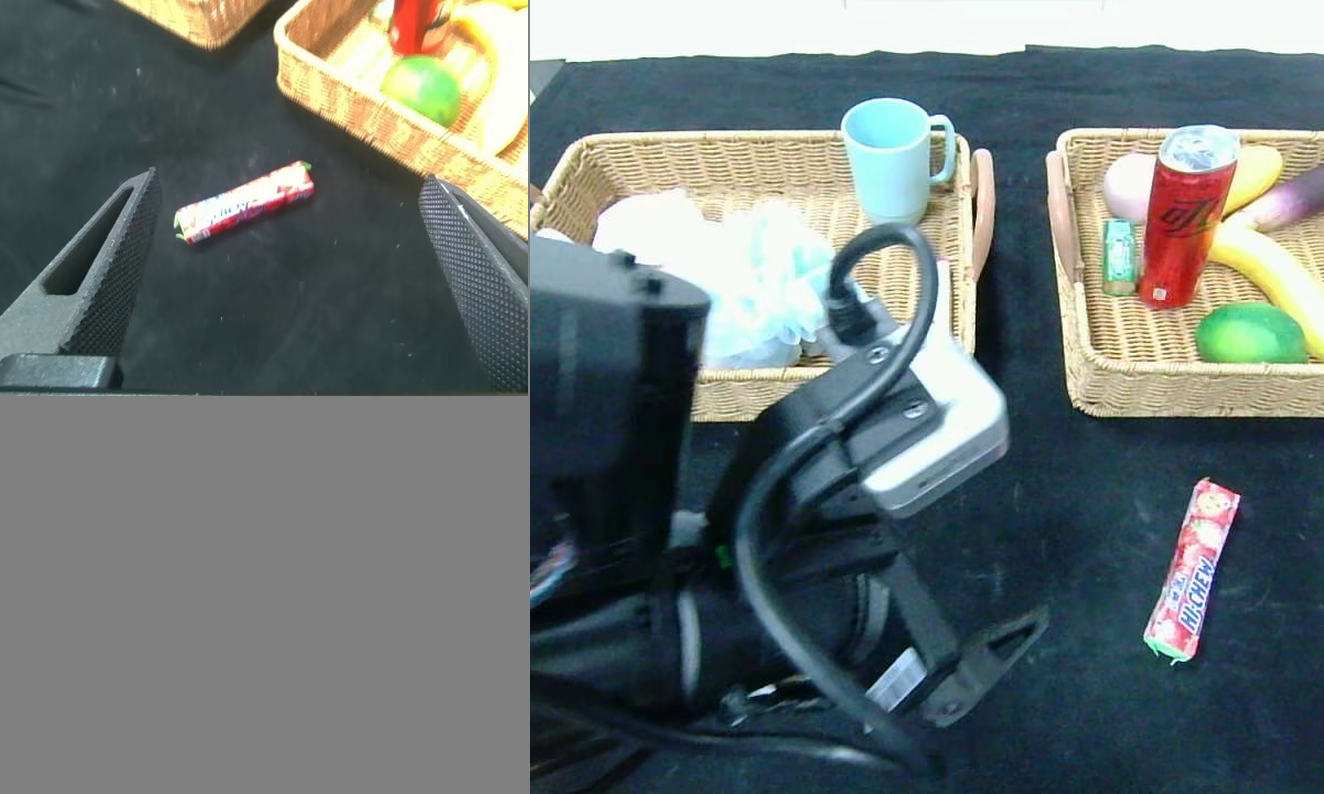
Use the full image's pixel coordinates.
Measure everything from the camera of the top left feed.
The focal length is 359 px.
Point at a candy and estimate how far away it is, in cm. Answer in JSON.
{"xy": [245, 203], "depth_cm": 32.4}
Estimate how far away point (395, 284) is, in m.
0.307
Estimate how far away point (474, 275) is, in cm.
9.4
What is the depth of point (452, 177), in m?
0.318
